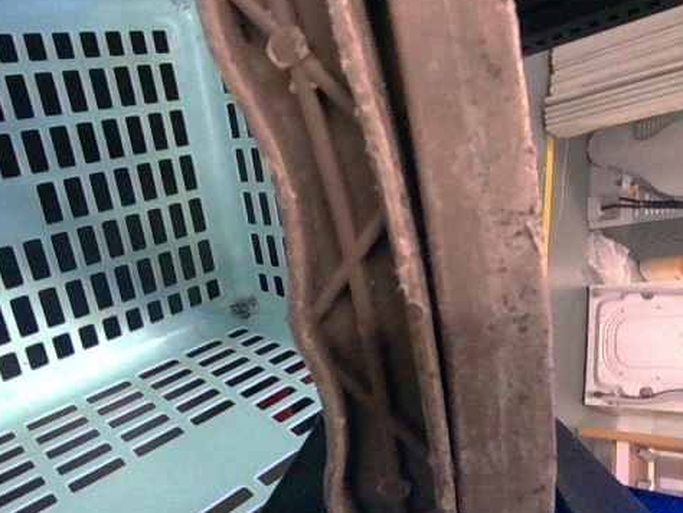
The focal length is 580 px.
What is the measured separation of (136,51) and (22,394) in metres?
0.19

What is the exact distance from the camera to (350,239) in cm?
7.5

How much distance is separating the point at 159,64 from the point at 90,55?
3.9cm

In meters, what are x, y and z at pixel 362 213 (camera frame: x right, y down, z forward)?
(0.003, -0.006, 0.075)

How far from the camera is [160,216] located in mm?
354

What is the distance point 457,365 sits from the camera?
6.9 cm

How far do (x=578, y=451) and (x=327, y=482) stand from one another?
3.5 cm

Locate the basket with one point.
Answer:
(71, 196)

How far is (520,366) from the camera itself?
6.8cm

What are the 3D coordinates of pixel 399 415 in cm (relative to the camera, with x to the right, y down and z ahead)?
(0.8, 2.1, 7.5)

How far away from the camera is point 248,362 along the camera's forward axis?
1.050ft

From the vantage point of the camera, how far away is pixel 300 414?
0.937ft

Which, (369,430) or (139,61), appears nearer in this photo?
(369,430)

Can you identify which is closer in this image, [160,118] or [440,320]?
[440,320]

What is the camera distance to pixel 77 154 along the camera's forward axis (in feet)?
1.01

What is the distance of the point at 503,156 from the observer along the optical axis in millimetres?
67

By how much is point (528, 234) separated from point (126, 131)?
300 millimetres

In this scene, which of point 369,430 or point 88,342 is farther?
point 88,342
